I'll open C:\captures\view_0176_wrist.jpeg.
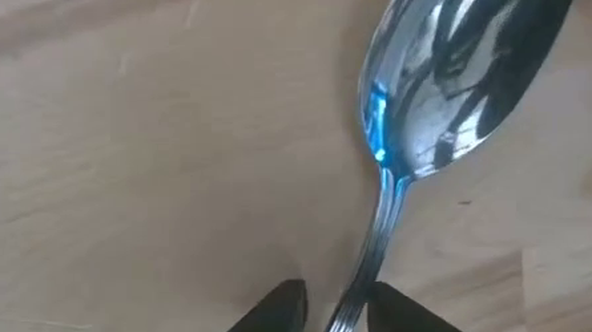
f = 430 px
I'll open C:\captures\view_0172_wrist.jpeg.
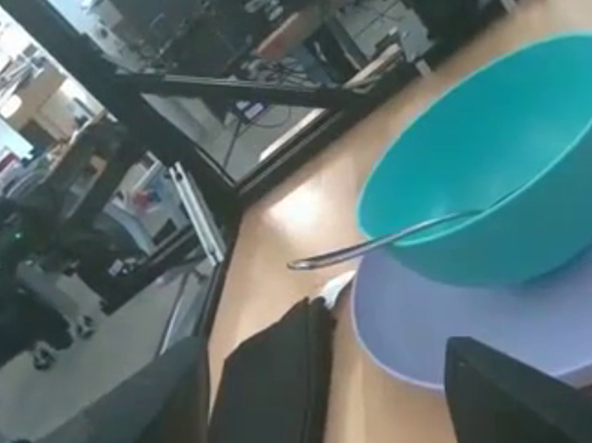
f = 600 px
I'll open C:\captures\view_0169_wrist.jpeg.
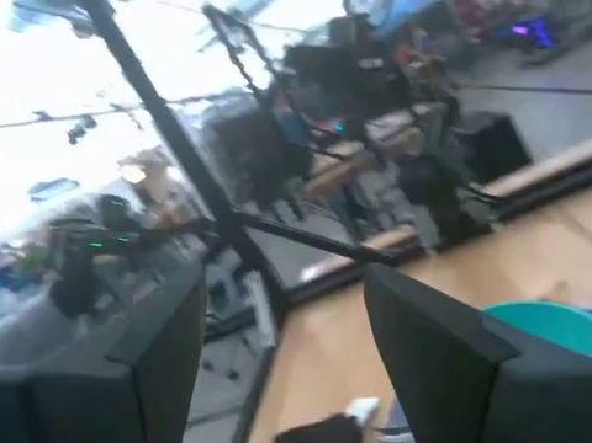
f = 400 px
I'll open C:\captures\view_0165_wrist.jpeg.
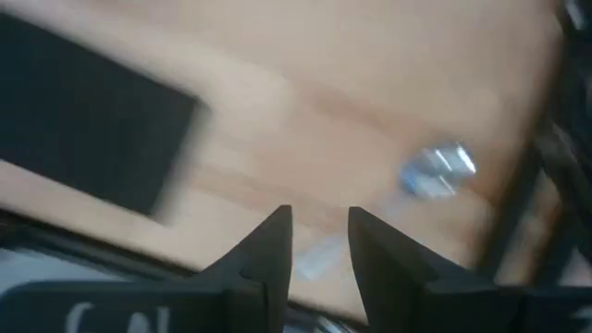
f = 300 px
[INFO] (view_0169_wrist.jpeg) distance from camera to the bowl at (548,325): 32.5 centimetres
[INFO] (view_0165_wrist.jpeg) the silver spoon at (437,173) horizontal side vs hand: right
